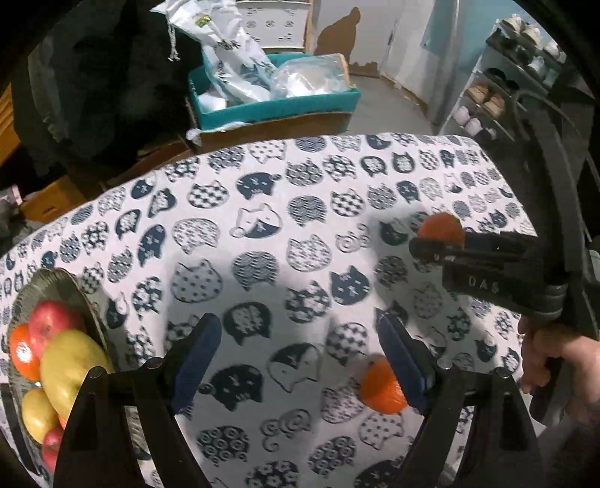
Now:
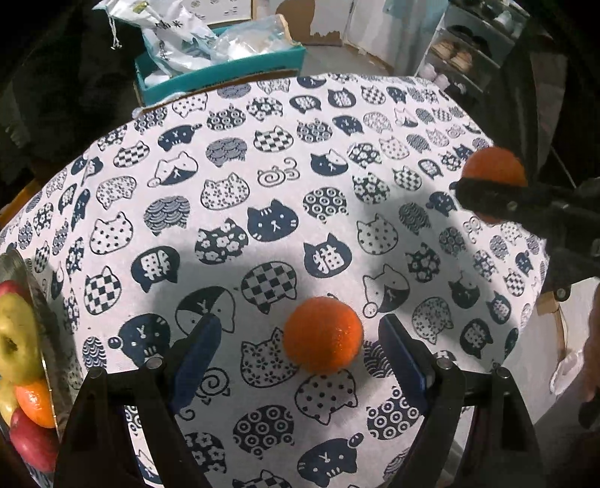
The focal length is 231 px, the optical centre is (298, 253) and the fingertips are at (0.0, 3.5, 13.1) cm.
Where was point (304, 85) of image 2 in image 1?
[372, 146]
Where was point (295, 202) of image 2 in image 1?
[367, 269]
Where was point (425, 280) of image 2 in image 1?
[458, 339]
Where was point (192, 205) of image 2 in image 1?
[279, 263]
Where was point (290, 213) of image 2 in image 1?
[364, 280]
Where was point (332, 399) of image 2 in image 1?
[385, 431]
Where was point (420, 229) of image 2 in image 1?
[458, 295]
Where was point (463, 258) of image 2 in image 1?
[488, 319]
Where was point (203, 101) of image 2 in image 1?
[281, 150]
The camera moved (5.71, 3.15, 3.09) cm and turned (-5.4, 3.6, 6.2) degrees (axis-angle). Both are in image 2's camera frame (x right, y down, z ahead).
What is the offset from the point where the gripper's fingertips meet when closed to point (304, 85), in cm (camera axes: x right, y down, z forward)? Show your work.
Same point in image 1: (372, 146)
Lens distortion: too large to triangulate
Depth ≈ 23.4 cm
Right of the camera ≈ 0.8 cm
Down from the camera ≈ -21.1 cm
Offset = (right, down, depth) - fingertips = (0.8, -21.1, 23.4) - (0.0, 3.5, 13.1) = (0.8, -24.6, 10.3) cm
Between the fingers? no
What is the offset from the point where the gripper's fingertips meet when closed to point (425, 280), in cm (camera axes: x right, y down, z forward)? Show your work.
Same point in image 1: (458, 339)
Lens distortion: too large to triangulate
Depth ≈ 17.8 cm
Right of the camera ≈ 11.1 cm
Down from the camera ≈ 2.4 cm
Offset = (right, down, depth) - fingertips = (11.1, 2.4, 17.8) - (0.0, 3.5, 13.1) = (11.1, -1.1, 4.7) cm
Between the fingers? no
